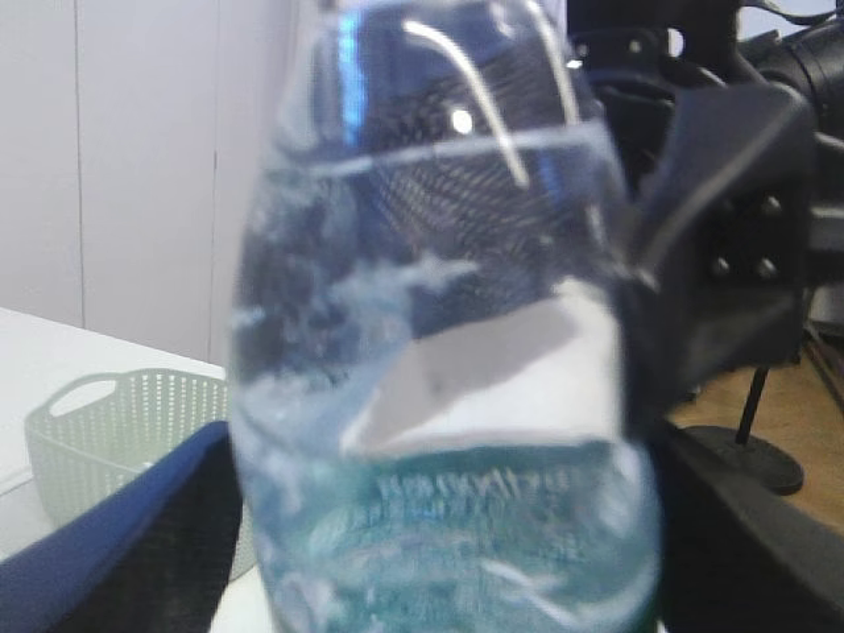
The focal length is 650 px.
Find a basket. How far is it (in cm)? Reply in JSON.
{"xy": [92, 468], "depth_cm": 46.0}
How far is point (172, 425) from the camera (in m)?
0.619
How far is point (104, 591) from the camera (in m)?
0.072
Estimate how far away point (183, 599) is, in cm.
9.5
